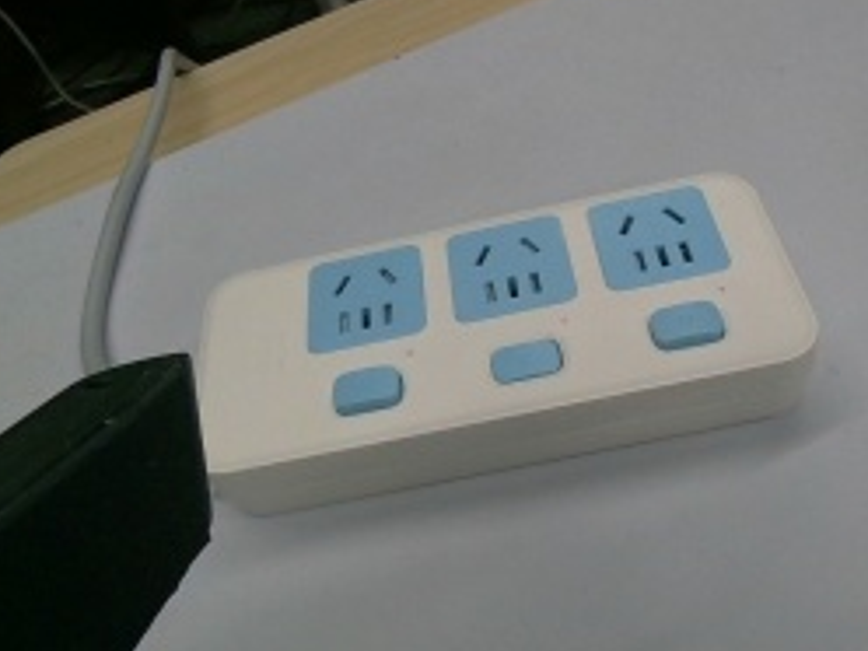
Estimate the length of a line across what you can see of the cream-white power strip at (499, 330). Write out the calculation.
Physical size ≈ 7.3 cm
Edges: (478, 224), (526, 464)
Size in pixels = sqrt((526 - 478)^2 + (464 - 224)^2) = 245 px
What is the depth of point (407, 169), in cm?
29.4
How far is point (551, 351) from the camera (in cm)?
19.7
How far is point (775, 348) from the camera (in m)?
0.19
